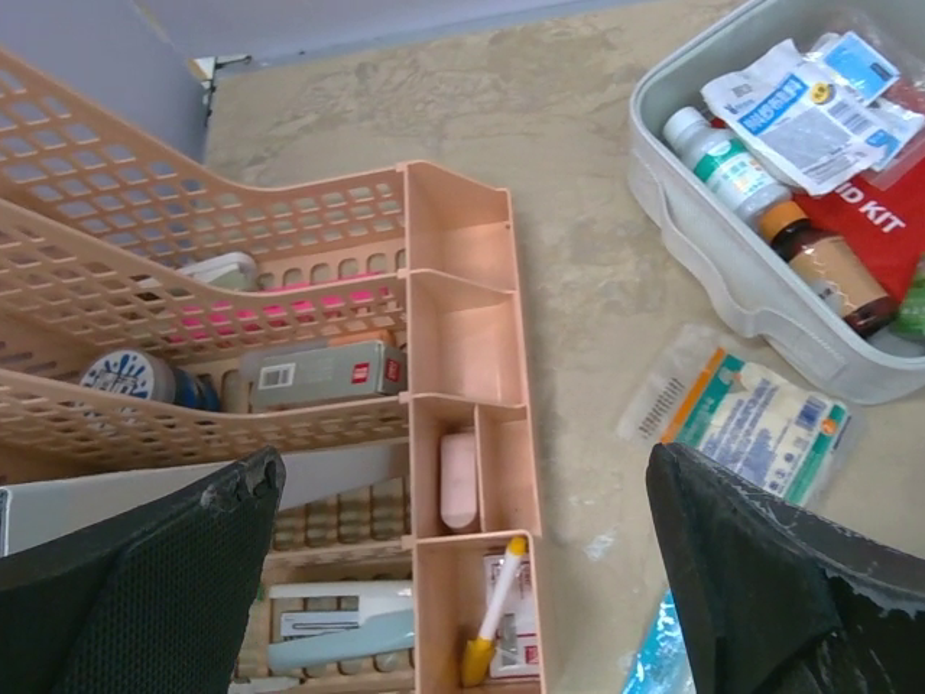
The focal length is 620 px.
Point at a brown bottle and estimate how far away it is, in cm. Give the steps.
Location: (808, 246)
Edges: (773, 206), (885, 326)
Size in the image = sqrt((885 - 773)^2 + (326 - 206)^2) = 164 px
Actual size: about 10.2 cm
Depth = focal length * actual size / size in the image = 620 * 10.2 / 164 = 38.6 cm
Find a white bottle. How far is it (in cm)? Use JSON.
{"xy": [710, 151], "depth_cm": 42.0}
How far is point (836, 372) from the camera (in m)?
0.364
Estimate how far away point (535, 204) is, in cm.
48.9
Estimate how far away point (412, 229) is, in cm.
40.1
